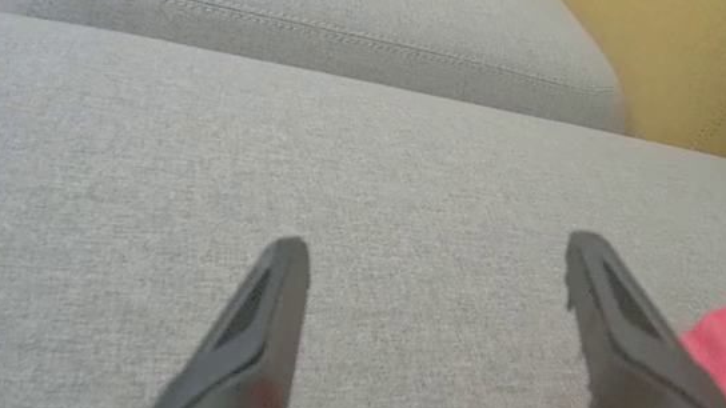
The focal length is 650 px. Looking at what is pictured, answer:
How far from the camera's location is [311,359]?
7.90 inches

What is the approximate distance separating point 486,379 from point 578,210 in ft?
0.444

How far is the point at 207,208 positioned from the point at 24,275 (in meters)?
0.063

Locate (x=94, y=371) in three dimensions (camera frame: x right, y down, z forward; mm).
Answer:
(-70, 44, 180)

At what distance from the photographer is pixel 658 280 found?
284mm

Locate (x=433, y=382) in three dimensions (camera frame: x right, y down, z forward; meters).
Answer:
(0.023, 0.056, 0.206)

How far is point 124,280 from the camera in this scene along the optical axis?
206 mm

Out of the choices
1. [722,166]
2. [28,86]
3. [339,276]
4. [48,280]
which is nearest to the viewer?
[48,280]

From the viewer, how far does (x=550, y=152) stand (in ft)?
1.227

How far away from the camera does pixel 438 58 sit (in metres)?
0.547

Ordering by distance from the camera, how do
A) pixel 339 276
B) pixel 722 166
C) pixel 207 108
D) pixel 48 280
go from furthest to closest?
pixel 722 166
pixel 207 108
pixel 339 276
pixel 48 280

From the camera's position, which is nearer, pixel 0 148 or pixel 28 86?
pixel 0 148

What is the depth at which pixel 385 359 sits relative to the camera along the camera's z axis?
208 mm

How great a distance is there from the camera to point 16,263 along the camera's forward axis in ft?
0.659

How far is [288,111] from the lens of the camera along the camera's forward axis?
324mm

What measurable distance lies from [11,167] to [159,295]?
7.5 centimetres

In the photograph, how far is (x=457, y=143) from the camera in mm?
344

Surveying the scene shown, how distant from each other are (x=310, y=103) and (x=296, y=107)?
13 mm

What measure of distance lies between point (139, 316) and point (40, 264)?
3.4cm

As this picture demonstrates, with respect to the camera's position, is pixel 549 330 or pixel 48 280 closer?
pixel 48 280

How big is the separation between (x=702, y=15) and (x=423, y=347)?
1.831 ft

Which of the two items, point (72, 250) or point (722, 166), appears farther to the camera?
point (722, 166)

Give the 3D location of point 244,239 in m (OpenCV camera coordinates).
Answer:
(-0.040, 0.012, 0.234)
